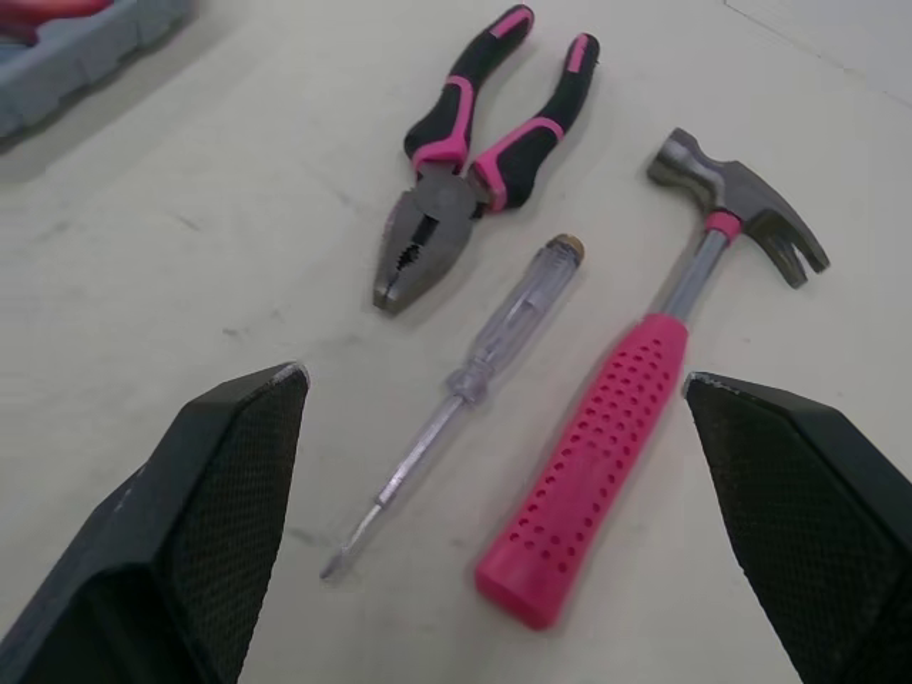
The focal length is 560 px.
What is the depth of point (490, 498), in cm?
16.2
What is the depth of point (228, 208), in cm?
18.9
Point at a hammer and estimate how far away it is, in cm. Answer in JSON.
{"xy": [530, 566], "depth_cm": 14.1}
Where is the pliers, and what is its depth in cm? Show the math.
Location: (435, 214)
Edges: (412, 128), (527, 197)
Size in the image = √((527 − 412)² + (197 − 128)²) = 134 px
Actual size ≈ 4.8 cm
Distance from the camera = focal length × actual size ÷ size in the image = 560 × 4.8 ÷ 134 = 20.1 cm
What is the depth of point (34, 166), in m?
0.182
